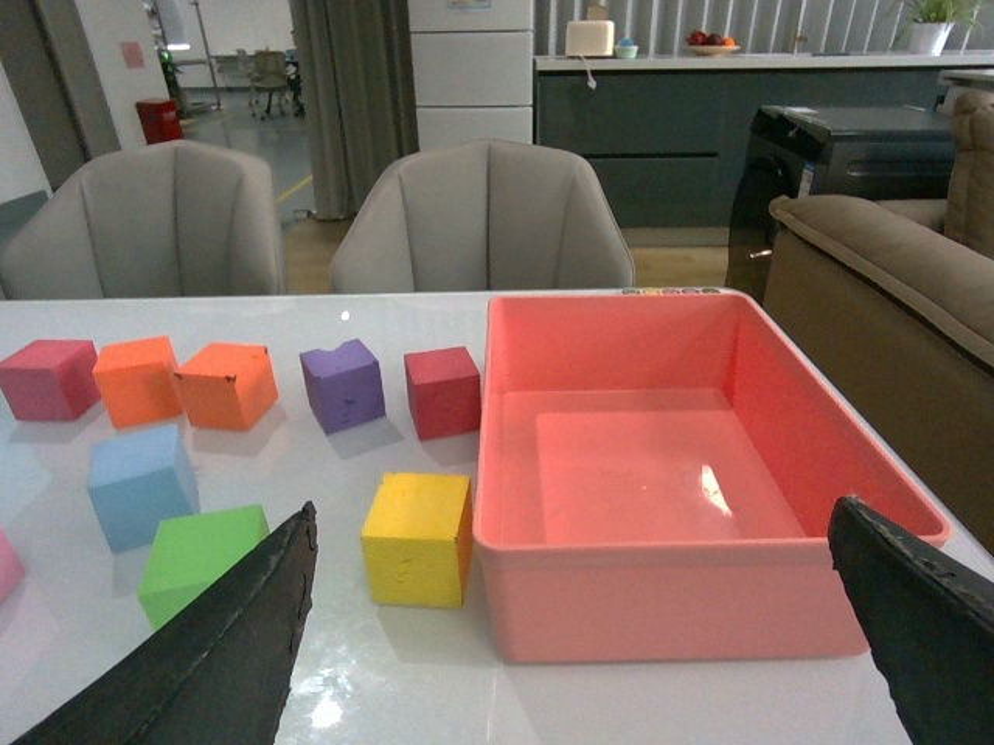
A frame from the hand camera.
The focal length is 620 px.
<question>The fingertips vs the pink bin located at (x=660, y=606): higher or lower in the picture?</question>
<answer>higher</answer>
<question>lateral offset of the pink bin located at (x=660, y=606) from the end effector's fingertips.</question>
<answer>7.9 cm right</answer>
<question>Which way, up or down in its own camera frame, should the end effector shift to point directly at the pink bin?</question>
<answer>down</answer>
